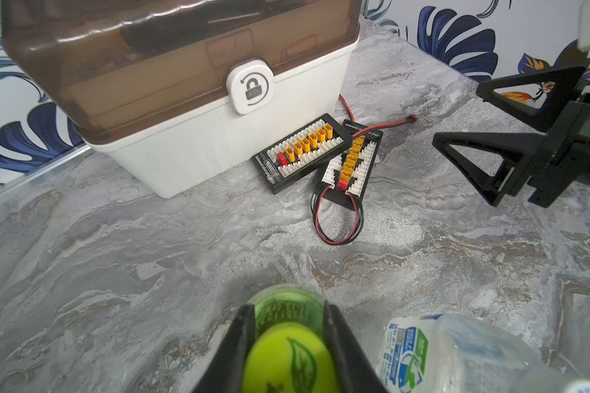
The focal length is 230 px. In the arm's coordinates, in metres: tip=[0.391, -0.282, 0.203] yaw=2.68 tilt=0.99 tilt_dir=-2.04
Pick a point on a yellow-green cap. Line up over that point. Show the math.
Yellow-green cap: pixel (288, 363)
Going straight down, the gripper lands at: (289, 326)
Error right in the image ≈ -0.002 m
Error up in the image ≈ -0.012 m
Image right, in the arm's axes = (cos(yaw), sin(yaw)) = (cos(2.68), sin(2.68)) = (-0.895, 0.445)
Image up, in the arm's axes = (-sin(yaw), cos(yaw)) = (-0.445, -0.895)
Move = error right × image right + error up × image up = -0.002 × (-0.895, 0.445) + (-0.012) × (-0.445, -0.895) = (0.007, 0.010) m
New position = tip + move = (0.391, -0.282) + (0.007, 0.010) = (0.398, -0.272) m
Length of the move = √(0.007² + 0.010²) = 0.012 m
Lined up before the move (within 0.02 m)? 0.012 < 0.02, so yes
